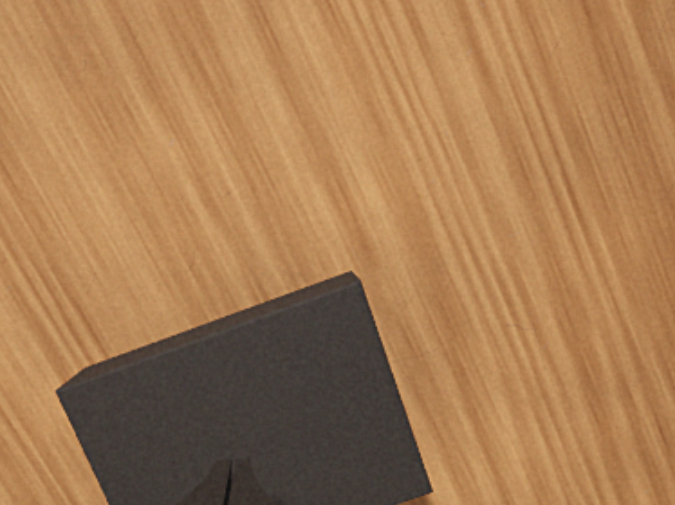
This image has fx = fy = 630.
> quick one: wrist camera frame, up or down for the fingers to point at the box @ (258,406)
Up.
> How far forward is the box @ (258,406), measured from the fingertips along where the gripper points?
25 millimetres.
> I want to know how far the surface at (426,459) is from the camera.
209 millimetres.
> You're trying to reach the surface at (426,459). Move left or right?
Right.
> left/right distance from the fingertips to the box @ (258,406)
Right 6 millimetres.
